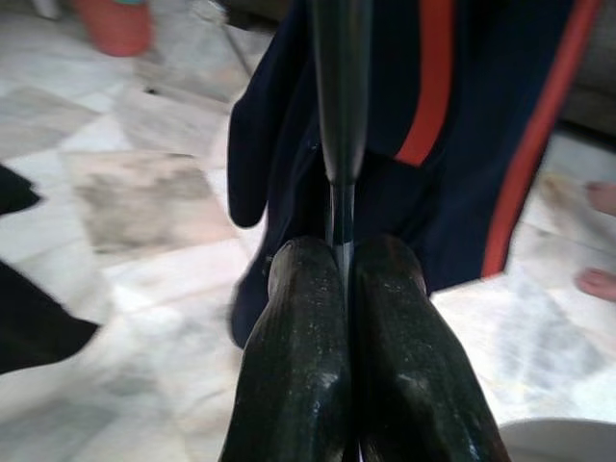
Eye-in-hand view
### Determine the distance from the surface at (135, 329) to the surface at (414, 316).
33.6 in

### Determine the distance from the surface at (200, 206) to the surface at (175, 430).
19.7 in

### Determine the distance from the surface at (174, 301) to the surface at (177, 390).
7.2 in

